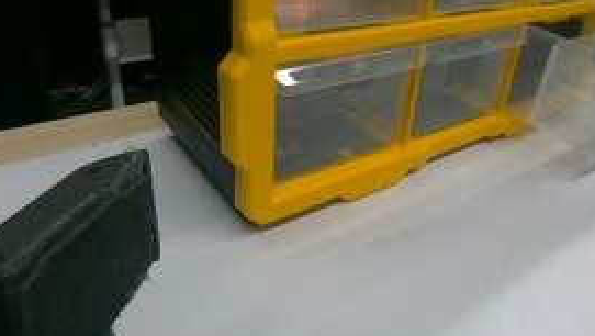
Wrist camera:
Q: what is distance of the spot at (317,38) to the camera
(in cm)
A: It's roughly 25.9 cm from the lens.
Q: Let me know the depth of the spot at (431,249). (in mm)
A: Estimated at 302 mm.
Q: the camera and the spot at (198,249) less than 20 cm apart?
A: no
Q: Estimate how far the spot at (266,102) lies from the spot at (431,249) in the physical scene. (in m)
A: It comes to 0.143 m.
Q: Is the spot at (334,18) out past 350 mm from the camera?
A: no
